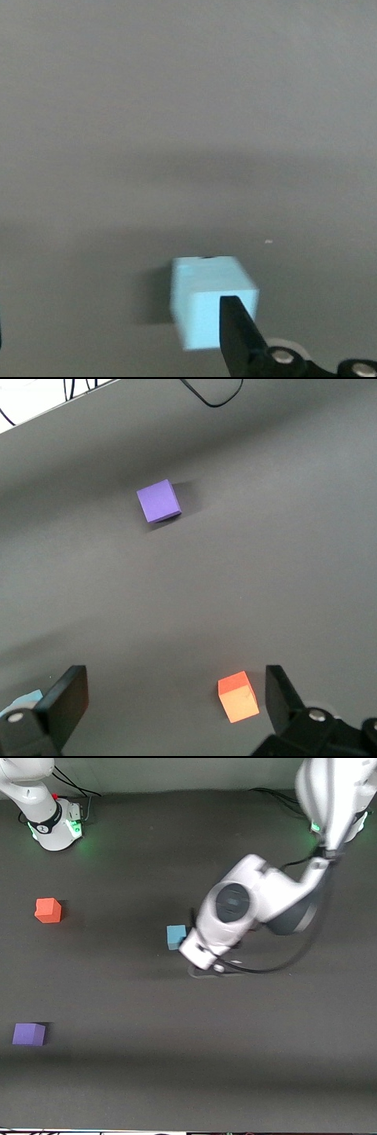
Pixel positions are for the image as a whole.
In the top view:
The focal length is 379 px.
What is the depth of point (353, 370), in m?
0.098
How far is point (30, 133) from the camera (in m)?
0.324
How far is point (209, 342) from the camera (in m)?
0.317
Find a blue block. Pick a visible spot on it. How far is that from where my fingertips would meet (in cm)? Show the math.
Where the fingertips would meet: pixel (110, 321), depth ≈ 16.4 cm
Blue block: pixel (209, 299), depth ≈ 31.0 cm
Forward = object depth - fingertip depth = 31.0 - 16.4 = 14.6 cm
Right of the fingertips ≈ 7.2 cm
Down from the fingertips ≈ 3.7 cm
Distance = sqrt(forward^2 + right^2 + down^2) = sqrt(14.6^2 + 7.2^2 + 3.7^2) = 16.7 cm
